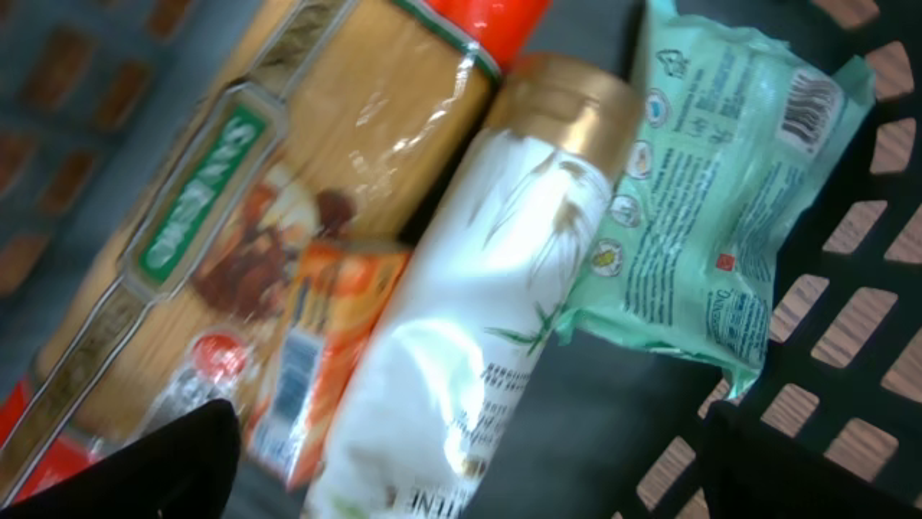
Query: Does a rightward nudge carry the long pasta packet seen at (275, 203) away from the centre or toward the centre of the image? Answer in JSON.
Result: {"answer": "toward the centre"}
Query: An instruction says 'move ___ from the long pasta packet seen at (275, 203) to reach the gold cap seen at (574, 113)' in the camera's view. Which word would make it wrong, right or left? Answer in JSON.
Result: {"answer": "left"}
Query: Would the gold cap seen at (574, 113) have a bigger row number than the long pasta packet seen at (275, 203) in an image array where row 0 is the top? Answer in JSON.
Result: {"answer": "no"}
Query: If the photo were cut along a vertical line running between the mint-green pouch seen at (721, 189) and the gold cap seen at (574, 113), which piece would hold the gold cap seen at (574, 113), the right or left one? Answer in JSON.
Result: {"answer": "left"}
